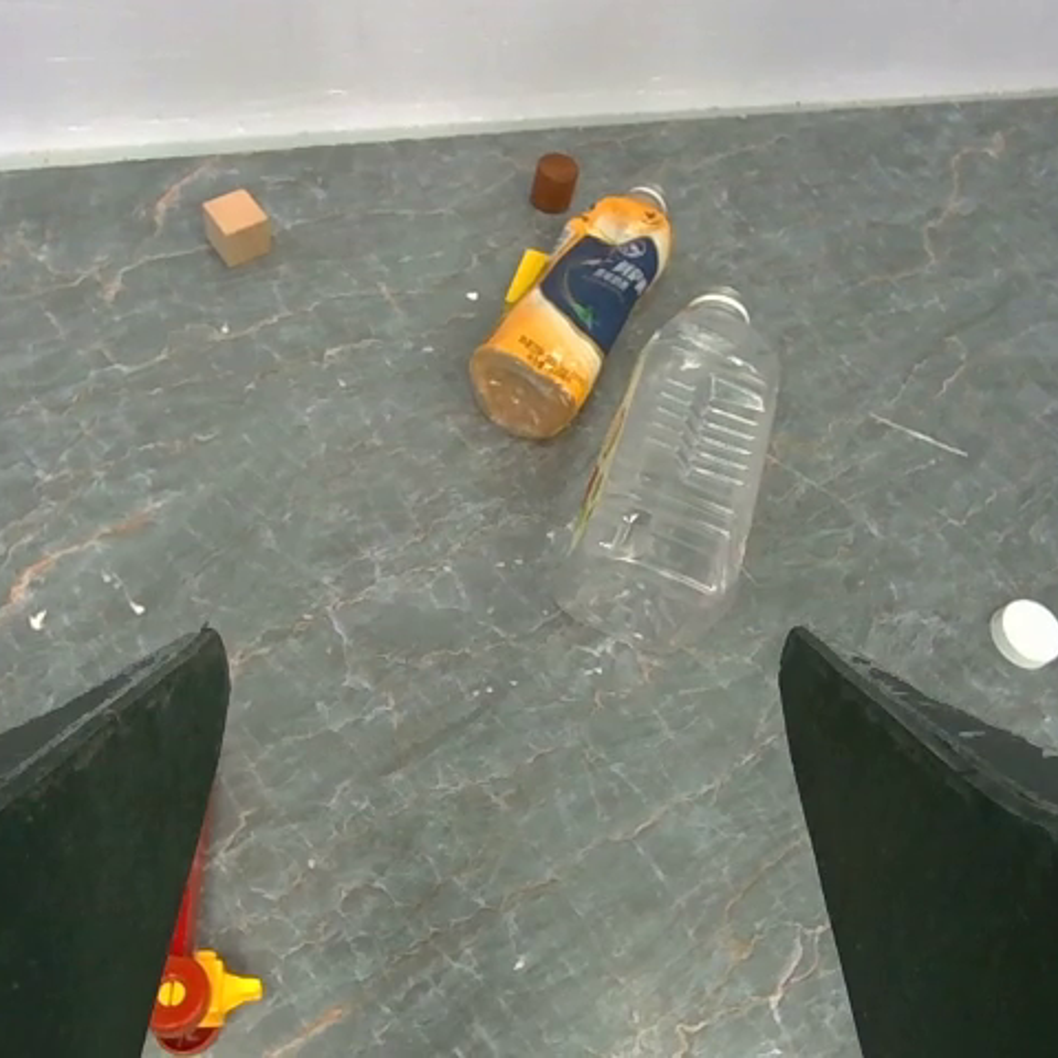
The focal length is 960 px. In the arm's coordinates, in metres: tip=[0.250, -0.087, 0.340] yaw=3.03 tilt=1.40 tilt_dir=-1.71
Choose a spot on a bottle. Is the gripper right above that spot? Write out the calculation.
Bottle: pixel (536, 364)
Spot straight below the gripper: (398, 926)
Gap right in the image ≈ 0.058 m
Gap up in the image ≈ 0.281 m
Image right, in the arm's axes = (cos(yaw), sin(yaw)) = (cos(3.03), sin(3.03)) = (-0.994, 0.111)
Image up, in the arm's axes = (-sin(yaw), cos(yaw)) = (-0.111, -0.994)
Move = gap right × image right + gap up × image up = 0.058 × (-0.994, 0.111) + 0.281 × (-0.111, -0.994) = (-0.089, -0.273) m
Target = tip + move = (0.250, -0.087) + (-0.089, -0.273) = (0.161, -0.360) m
Length of the move = √((-0.089)² + (-0.273)²) = 0.287 m
Lined up (within 0.02 m)? 0.287 ≥ 0.02, so no
